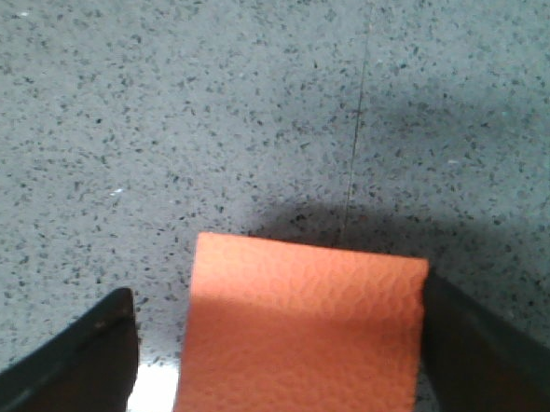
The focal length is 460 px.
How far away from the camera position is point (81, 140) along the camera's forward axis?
0.19 meters

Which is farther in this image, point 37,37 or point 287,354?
point 37,37

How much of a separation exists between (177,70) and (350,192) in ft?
0.30

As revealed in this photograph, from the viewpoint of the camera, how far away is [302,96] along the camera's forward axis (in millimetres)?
191

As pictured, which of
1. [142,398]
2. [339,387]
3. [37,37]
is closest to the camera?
[339,387]

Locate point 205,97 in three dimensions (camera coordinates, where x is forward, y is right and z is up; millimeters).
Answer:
(194, -30, 46)

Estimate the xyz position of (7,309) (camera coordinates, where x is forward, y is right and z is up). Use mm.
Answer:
(185, -107, -41)

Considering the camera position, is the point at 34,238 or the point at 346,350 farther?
the point at 34,238

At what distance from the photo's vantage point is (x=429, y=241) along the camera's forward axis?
0.589 ft

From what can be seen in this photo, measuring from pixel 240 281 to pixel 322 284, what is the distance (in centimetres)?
2.1

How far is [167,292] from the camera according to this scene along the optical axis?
182mm

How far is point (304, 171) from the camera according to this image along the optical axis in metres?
0.19

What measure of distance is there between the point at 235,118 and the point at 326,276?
0.10 m

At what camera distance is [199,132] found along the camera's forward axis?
19.2 centimetres

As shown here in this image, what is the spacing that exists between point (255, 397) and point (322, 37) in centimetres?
14.5

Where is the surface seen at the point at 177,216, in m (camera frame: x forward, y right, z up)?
(0.187, -0.040, -0.004)

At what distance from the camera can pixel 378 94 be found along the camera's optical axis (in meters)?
0.19

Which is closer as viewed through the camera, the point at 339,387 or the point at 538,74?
the point at 339,387

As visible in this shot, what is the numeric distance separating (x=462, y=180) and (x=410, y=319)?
86mm

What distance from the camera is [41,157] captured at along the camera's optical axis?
194mm

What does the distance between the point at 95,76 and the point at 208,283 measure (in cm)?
12.4

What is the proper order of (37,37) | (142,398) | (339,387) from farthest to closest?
1. (37,37)
2. (142,398)
3. (339,387)

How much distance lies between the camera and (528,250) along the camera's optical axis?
0.581 ft
